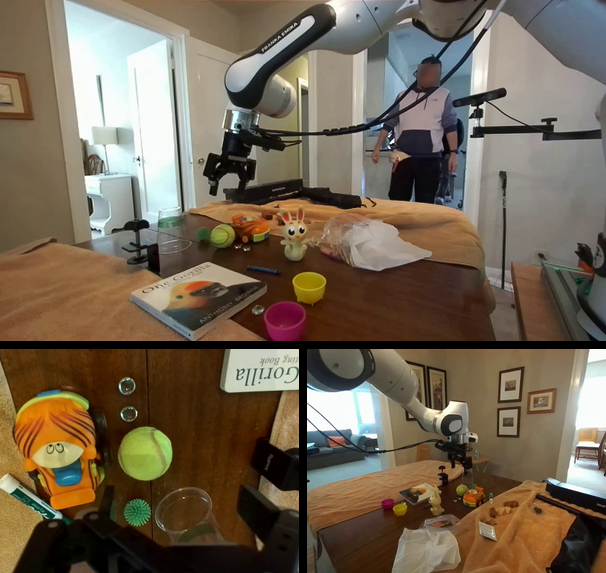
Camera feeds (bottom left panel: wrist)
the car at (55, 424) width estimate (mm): 98
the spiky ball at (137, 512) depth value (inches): 12.6
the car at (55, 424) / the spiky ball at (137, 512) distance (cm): 17.1
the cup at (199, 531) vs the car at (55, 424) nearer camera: car
